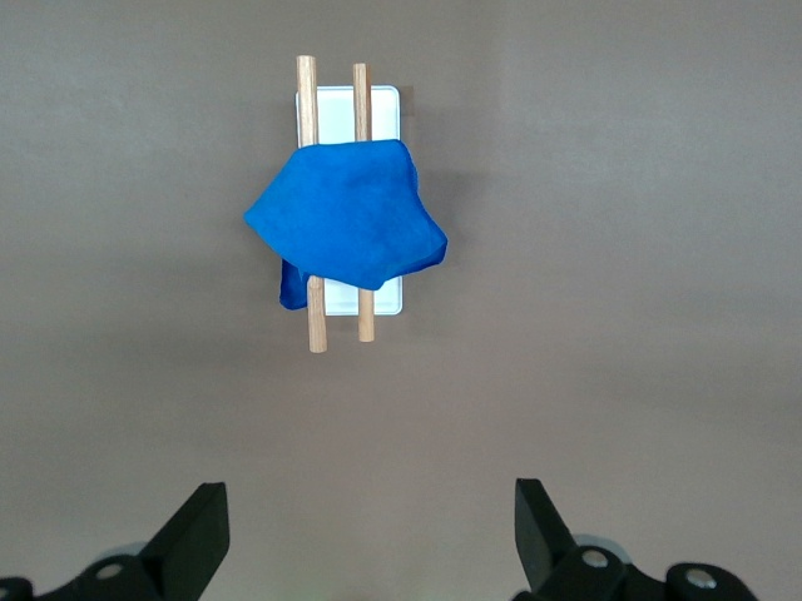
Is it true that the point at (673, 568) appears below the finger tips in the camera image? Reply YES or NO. YES
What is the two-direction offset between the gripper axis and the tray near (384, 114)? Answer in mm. left by 12mm; up by 228mm
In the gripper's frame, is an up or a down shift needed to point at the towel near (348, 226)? up
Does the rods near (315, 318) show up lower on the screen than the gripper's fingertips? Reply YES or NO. NO
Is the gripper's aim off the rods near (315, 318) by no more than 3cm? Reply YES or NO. NO
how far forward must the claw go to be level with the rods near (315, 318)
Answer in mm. 258mm
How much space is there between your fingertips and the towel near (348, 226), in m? 0.27m
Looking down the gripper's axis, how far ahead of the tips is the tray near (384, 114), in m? 0.35m
